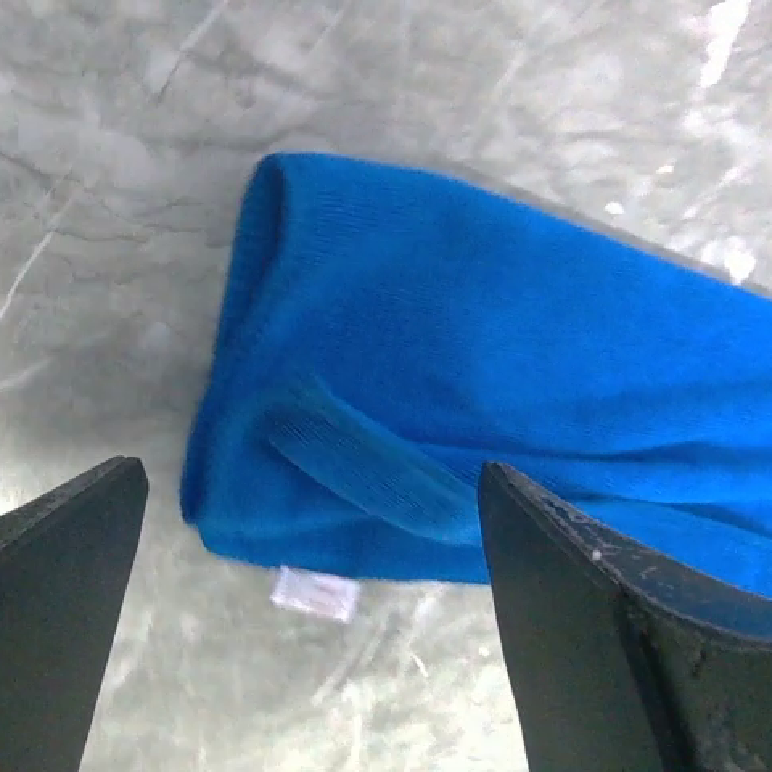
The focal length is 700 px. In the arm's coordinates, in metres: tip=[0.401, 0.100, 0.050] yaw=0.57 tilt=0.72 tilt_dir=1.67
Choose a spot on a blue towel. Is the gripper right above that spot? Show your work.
Blue towel: pixel (455, 336)
Where the gripper would land: (256, 418)
Offset right in the image: about 0.062 m
Offset up in the image: about 0.017 m
Image right, in the arm's axes = (cos(yaw), sin(yaw)) = (cos(0.57), sin(0.57)) = (0.842, 0.540)
Image up, in the arm's axes = (-sin(yaw), cos(yaw)) = (-0.540, 0.842)
Move = offset right * image right + offset up * image up = 0.062 * (0.842, 0.540) + 0.017 * (-0.540, 0.842) = (0.043, 0.048) m
New position = tip + move = (0.401, 0.100) + (0.043, 0.048) = (0.444, 0.148) m
Length of the move = sqrt(0.043^2 + 0.048^2) = 0.064 m
Lined up (within 0.02 m)? 0.064 >= 0.02, so no
